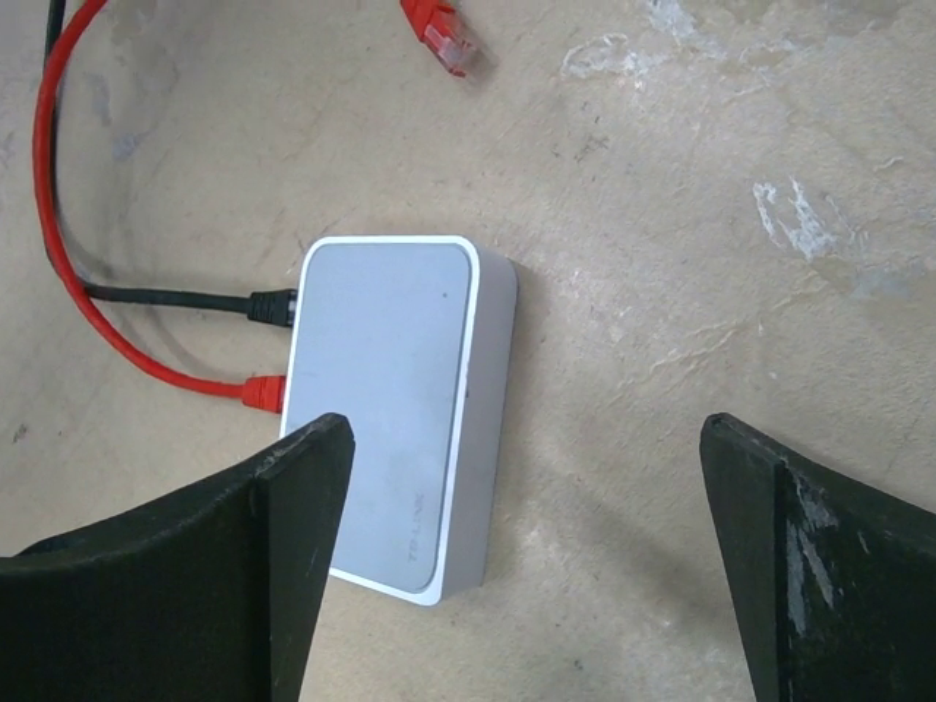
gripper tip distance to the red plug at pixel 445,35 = 145mm.
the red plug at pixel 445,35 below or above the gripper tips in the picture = Above.
